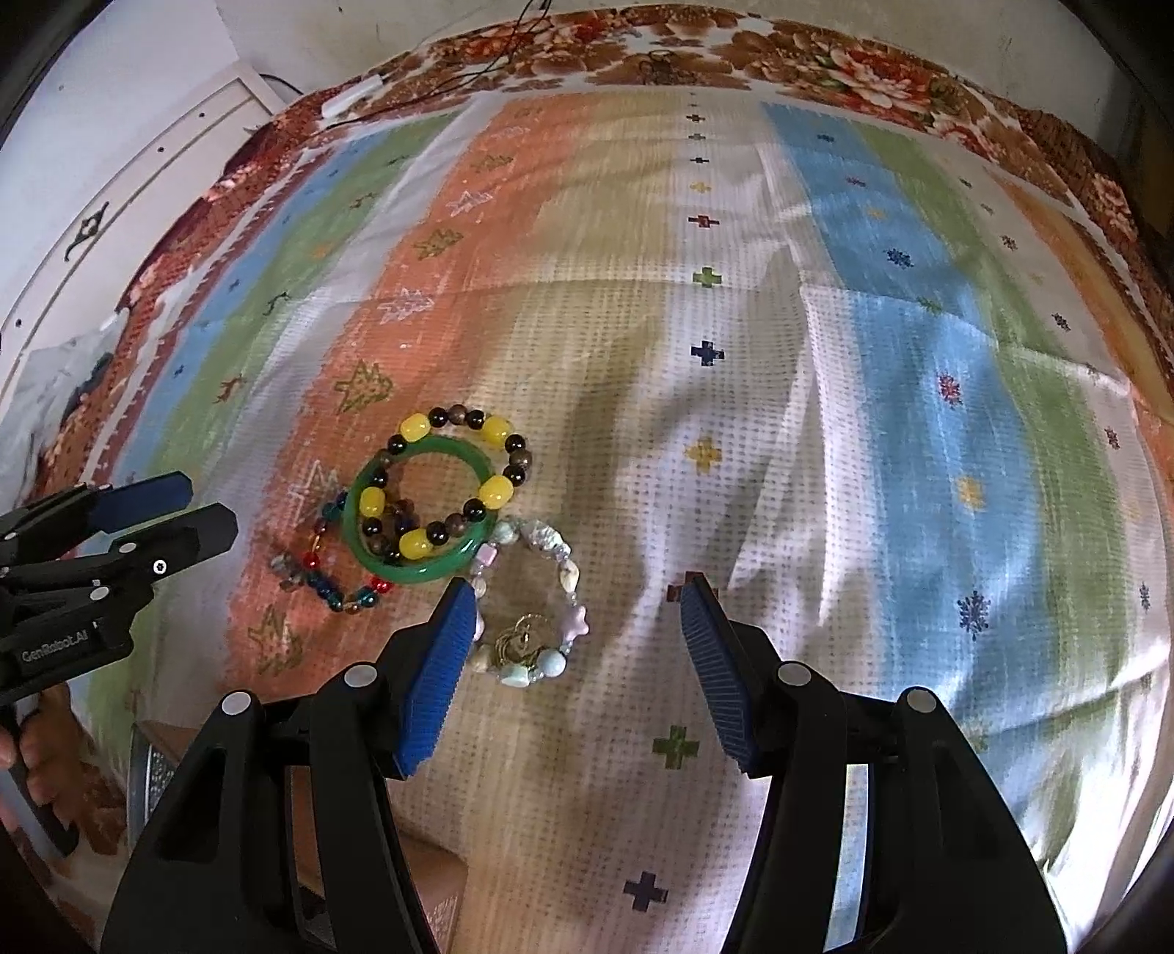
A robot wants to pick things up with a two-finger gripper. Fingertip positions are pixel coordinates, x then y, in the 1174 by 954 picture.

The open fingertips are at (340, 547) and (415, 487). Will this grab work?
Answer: Yes

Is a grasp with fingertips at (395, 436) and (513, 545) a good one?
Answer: Yes

